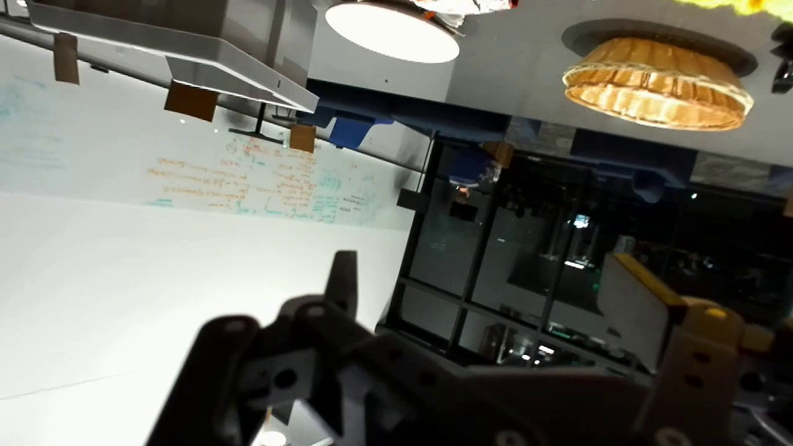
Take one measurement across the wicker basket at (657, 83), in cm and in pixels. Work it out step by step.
Actual size ≈ 21.4 cm
Opposite edges: (575, 65), (751, 107)
Size in pixels = √((751 − 575)² + (107 − 65)²) = 181 px
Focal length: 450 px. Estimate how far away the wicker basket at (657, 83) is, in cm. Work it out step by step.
Distance from the camera = focal length × actual size / size in pixels = 450 × 21.4 / 181 = 53.2 cm
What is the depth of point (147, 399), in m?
3.87
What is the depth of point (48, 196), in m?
3.12
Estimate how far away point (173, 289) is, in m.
3.88
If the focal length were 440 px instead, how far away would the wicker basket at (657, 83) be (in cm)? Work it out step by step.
Distance from the camera = focal length × actual size / size in pixels = 440 × 21.4 / 181 = 52.0 cm
